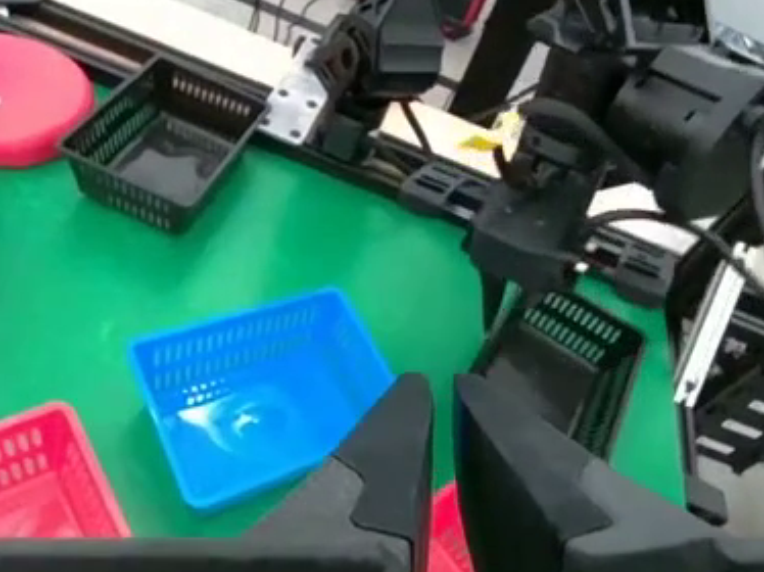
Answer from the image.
### How far must the fingertips go to be at the blue basket @ (x=264, y=378)? Roughly is fine.
37 centimeters.

